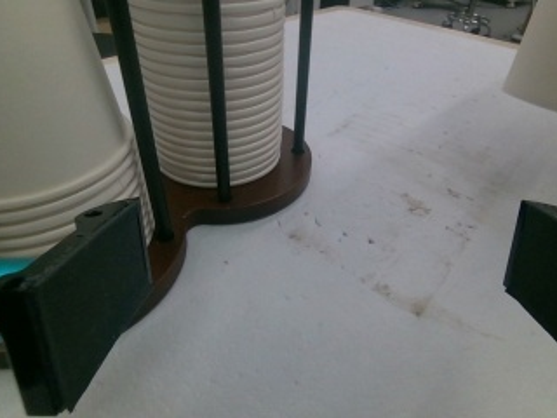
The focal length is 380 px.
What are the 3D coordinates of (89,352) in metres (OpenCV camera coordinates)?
(-0.034, 0.026, 0.070)

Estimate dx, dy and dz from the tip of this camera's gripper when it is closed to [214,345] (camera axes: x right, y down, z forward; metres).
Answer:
(-0.038, 0.045, 0.033)

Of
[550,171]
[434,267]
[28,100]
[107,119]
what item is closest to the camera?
[28,100]

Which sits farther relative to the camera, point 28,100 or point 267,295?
point 267,295

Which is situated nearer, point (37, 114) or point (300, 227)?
point (37, 114)

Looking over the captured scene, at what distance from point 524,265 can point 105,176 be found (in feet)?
0.428

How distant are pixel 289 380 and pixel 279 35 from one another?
5.89 inches

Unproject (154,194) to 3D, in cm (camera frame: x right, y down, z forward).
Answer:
(-5.2, -0.6, 16.0)

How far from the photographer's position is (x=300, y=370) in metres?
0.140

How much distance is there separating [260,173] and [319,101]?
0.142m

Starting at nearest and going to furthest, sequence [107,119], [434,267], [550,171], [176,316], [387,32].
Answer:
1. [107,119]
2. [176,316]
3. [434,267]
4. [550,171]
5. [387,32]

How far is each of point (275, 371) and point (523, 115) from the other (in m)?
0.321

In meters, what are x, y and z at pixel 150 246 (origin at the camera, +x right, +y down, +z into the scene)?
(-0.057, 0.017, 0.171)

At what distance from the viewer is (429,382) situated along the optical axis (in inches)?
5.40

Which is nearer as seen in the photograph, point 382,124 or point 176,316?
point 176,316

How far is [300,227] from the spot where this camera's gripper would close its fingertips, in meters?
0.088

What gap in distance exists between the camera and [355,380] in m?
0.137

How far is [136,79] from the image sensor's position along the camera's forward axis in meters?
0.130

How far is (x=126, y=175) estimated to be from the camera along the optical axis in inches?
5.69

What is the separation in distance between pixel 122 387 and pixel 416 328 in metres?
0.115

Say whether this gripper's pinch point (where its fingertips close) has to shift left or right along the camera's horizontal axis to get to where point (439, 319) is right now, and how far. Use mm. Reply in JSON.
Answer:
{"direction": "right", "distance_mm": 55}

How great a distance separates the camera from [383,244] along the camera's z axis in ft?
0.633

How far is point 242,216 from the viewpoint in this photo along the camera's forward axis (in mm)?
199

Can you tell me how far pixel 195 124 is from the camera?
18.2 centimetres

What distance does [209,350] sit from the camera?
5.69 inches

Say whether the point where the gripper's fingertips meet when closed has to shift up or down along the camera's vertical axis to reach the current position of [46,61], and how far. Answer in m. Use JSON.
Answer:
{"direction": "up", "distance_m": 0.049}

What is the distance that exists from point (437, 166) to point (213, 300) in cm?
17.7
